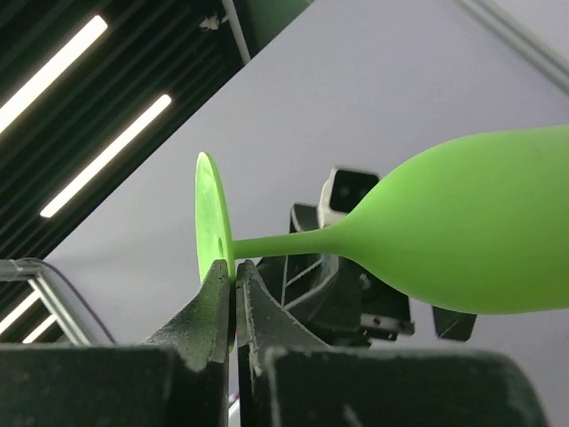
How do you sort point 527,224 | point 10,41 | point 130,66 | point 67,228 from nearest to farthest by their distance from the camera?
1. point 527,224
2. point 10,41
3. point 130,66
4. point 67,228

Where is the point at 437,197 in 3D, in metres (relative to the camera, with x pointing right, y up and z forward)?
(0.050, 0.005, 0.149)

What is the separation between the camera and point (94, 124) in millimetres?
2453

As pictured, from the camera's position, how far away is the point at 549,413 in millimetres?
776

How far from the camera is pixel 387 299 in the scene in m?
0.363

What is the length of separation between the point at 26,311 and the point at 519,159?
164.65 inches

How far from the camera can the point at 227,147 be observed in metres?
0.878

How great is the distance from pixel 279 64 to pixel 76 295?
2.119 ft

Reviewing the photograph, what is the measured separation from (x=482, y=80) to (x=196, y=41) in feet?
6.833

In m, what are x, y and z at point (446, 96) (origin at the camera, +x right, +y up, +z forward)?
(0.304, 0.222, 0.852)

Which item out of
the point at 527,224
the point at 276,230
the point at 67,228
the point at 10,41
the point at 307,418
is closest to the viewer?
the point at 307,418

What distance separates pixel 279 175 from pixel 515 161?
718 millimetres

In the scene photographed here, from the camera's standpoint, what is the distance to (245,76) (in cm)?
89.2

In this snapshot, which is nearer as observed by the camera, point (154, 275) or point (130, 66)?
point (154, 275)

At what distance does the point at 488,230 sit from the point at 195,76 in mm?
2901

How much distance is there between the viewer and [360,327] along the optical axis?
0.337m

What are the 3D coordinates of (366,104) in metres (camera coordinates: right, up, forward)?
(0.156, 0.213, 0.864)

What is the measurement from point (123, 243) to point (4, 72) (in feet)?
4.756

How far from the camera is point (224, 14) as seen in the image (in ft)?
8.236

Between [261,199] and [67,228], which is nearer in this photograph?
[261,199]

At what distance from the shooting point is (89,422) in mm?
30

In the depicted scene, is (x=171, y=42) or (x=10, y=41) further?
(x=171, y=42)

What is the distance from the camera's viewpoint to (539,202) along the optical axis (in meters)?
0.144
